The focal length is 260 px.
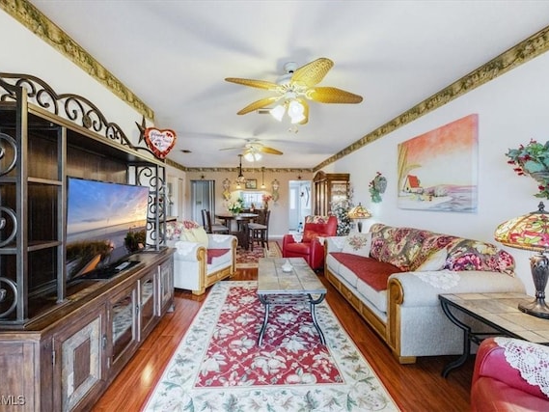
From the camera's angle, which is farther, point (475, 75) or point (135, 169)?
point (135, 169)

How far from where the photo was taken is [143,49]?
2125mm

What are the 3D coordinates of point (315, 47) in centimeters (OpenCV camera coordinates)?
(32, -127, 210)

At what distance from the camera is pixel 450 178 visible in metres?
2.90

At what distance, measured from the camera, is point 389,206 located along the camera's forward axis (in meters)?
4.23

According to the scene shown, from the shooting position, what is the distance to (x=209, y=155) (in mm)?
6909

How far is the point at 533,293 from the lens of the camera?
2.16 metres

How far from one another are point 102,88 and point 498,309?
11.9 ft

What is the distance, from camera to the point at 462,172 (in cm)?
273

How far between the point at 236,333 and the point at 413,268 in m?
2.03

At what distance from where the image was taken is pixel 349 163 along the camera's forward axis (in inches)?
229

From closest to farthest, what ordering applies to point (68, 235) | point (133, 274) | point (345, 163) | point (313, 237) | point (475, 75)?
point (68, 235) < point (133, 274) < point (475, 75) < point (313, 237) < point (345, 163)

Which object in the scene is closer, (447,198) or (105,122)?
(105,122)

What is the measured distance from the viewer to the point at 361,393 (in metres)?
1.79

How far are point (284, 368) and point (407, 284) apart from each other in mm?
1159

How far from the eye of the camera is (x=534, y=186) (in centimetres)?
209

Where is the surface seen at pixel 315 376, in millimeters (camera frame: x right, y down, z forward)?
(298, 1269, 1943)

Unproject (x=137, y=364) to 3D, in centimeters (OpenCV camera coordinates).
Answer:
(-111, 127, 206)

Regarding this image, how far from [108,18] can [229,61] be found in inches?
36.0

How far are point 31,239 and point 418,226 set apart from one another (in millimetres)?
3955

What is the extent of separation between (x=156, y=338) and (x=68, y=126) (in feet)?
6.53

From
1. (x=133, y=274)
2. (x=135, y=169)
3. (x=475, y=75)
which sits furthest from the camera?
(x=135, y=169)

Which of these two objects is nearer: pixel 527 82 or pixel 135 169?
pixel 527 82
